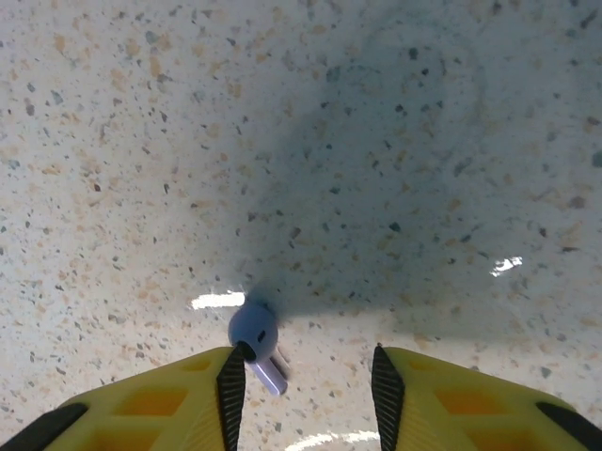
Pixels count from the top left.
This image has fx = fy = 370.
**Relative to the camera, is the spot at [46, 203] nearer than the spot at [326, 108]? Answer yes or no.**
No.

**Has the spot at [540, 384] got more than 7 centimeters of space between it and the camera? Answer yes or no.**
Yes.

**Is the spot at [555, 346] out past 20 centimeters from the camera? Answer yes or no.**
No.

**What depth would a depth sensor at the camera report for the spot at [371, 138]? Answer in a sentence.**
The spot at [371, 138] has a depth from the camera of 8.7 centimeters.

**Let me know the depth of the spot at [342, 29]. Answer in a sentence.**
The depth of the spot at [342, 29] is 8.1 centimeters.

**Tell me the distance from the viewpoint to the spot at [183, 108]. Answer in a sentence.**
From where the picture was taken, the spot at [183, 108] is about 9.3 centimeters away.

